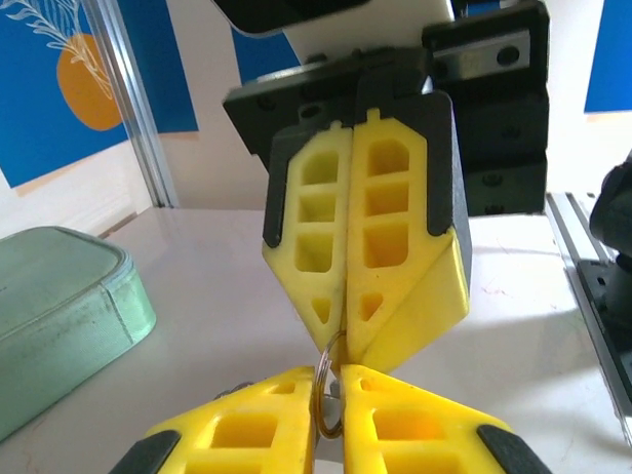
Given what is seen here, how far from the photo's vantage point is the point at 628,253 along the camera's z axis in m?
0.325

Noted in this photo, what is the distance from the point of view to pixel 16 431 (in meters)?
0.358

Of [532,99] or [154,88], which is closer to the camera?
[532,99]

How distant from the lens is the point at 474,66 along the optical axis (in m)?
0.119

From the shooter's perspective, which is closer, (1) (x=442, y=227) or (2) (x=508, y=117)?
(1) (x=442, y=227)

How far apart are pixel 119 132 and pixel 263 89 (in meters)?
0.754

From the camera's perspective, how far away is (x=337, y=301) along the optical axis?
0.312 ft

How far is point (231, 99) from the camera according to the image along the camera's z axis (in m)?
0.135

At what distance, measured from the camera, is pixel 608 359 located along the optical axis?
342 mm

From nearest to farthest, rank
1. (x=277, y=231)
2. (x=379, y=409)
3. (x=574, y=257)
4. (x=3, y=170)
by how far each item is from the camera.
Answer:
(x=379, y=409), (x=277, y=231), (x=574, y=257), (x=3, y=170)

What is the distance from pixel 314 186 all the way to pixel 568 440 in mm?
302

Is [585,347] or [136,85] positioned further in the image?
[136,85]

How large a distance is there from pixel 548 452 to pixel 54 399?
1.378 feet

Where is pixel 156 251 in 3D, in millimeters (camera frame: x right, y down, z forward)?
(-249, 23, 632)

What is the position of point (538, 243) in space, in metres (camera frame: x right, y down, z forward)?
(0.286, 0.008, 0.512)

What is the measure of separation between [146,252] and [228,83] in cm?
33.1

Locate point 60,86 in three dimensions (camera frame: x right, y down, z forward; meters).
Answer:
(-0.418, -0.246, 0.658)

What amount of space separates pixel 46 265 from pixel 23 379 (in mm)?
135

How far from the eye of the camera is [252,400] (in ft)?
0.245

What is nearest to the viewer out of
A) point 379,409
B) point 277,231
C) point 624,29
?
point 379,409

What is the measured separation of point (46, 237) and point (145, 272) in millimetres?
130

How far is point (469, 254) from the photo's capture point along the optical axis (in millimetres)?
111

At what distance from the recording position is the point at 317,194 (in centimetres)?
10.6
